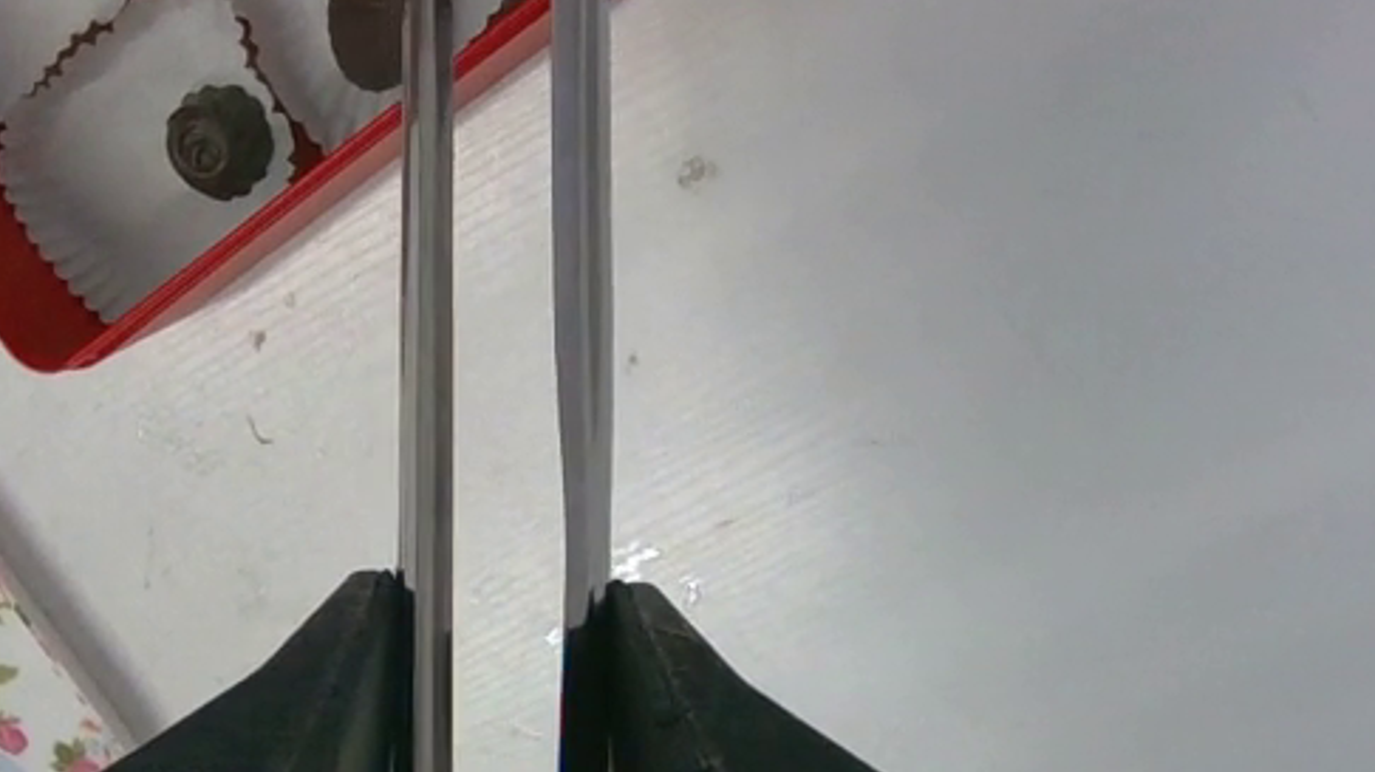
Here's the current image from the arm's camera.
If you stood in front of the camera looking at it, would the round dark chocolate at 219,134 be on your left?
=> no
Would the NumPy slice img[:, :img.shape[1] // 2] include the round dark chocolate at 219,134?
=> yes
